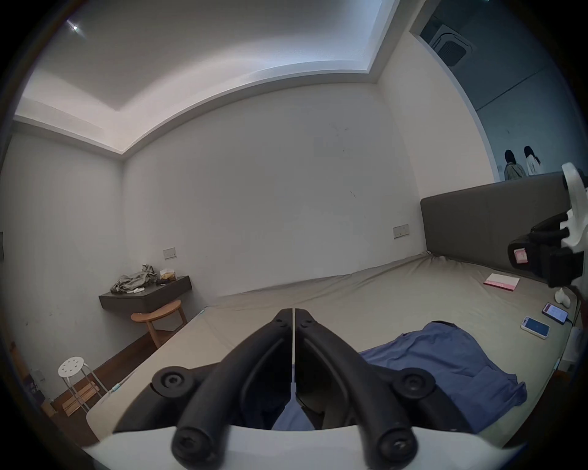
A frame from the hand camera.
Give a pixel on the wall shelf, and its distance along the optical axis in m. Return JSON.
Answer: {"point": [145, 298], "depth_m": 0.9}
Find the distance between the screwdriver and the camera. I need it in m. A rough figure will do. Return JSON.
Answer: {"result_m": null}
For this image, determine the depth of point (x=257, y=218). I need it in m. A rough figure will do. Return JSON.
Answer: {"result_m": 1.4}
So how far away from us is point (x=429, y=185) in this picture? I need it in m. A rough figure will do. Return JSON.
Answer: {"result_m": 1.2}
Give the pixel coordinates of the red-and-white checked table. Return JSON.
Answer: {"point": null}
